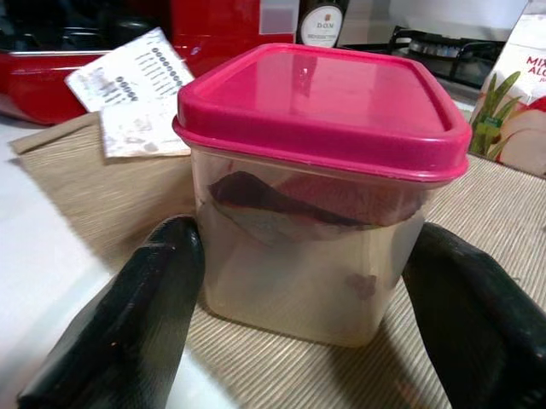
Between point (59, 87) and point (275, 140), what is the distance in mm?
206

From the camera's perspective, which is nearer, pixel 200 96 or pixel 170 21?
pixel 200 96

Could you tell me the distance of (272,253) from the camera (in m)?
0.088

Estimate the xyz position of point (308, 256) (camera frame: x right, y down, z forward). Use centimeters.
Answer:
(0.8, 1.2, 8.6)

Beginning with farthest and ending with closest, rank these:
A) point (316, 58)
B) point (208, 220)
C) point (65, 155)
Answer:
point (65, 155) → point (316, 58) → point (208, 220)

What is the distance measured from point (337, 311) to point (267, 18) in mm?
256

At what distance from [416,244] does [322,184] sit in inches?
1.48

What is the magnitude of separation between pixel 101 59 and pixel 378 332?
0.228 meters

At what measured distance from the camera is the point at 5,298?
0.111 meters

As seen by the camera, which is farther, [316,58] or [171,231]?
[316,58]

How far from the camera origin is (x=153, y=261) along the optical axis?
0.240 feet

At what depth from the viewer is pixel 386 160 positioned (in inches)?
2.54

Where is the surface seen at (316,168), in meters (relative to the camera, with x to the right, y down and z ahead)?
(0.008, -0.007, 0.067)

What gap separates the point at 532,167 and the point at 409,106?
0.190 m

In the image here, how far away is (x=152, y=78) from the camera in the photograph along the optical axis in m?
0.234

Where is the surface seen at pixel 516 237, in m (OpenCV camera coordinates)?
(0.108, 0.014, 0.156)

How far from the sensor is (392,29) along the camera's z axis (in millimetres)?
505

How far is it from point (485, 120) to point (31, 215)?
0.263m

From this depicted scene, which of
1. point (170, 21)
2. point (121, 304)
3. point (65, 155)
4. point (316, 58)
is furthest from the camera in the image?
point (170, 21)

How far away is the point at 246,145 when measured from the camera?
7.0 cm

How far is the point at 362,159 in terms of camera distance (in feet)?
0.215

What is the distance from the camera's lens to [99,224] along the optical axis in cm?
14.2

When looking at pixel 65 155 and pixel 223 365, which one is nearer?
pixel 223 365
